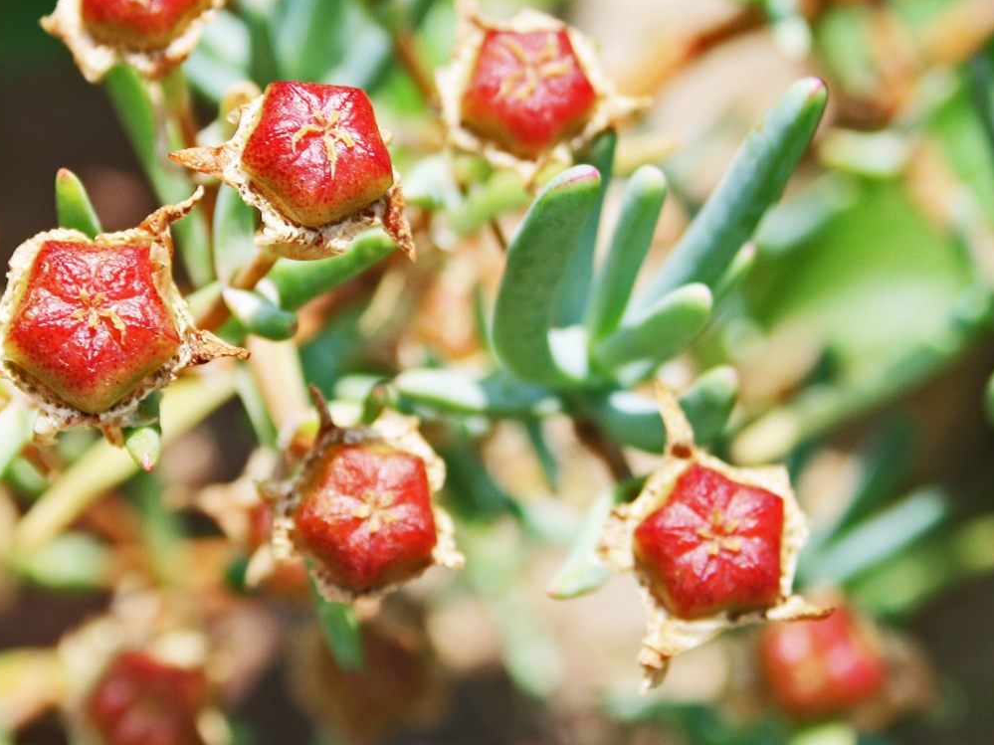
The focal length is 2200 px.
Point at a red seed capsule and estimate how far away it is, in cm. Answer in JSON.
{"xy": [98, 322], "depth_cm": 9.3}
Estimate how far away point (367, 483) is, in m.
0.100
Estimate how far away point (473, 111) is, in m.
0.106
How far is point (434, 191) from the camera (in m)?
0.109
